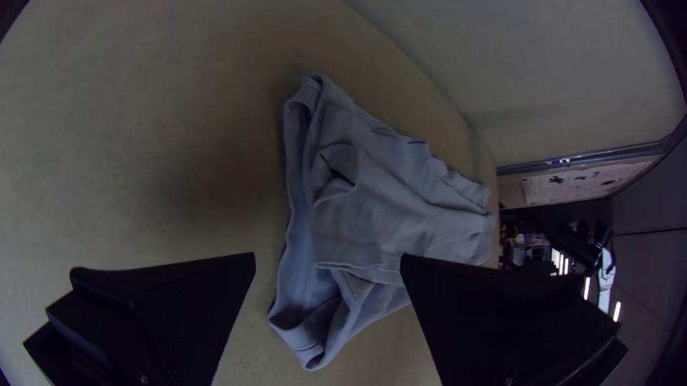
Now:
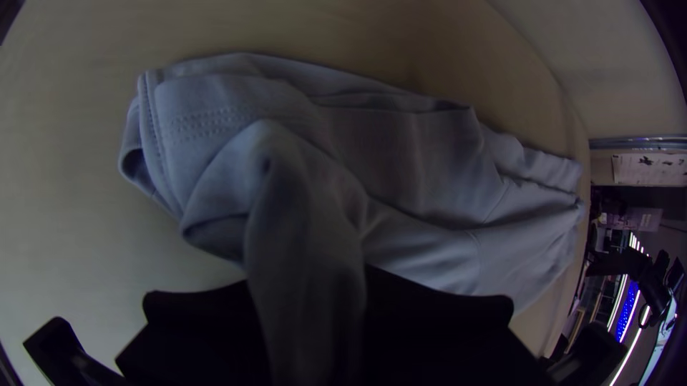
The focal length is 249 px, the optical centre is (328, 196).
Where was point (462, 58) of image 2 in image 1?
[397, 110]
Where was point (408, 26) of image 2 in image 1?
[369, 88]
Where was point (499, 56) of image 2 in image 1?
[421, 106]
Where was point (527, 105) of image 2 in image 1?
[438, 140]
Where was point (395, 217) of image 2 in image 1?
[368, 195]
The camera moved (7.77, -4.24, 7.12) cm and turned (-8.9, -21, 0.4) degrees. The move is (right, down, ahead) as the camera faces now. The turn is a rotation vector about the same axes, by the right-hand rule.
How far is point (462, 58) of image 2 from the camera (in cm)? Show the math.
In image 1: (397, 110)
Lens distortion: too large to triangulate
Estimated depth ~ 16.0 cm
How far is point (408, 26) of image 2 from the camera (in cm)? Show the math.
In image 1: (369, 88)
Lens distortion: too large to triangulate
Estimated depth ~ 13.9 cm
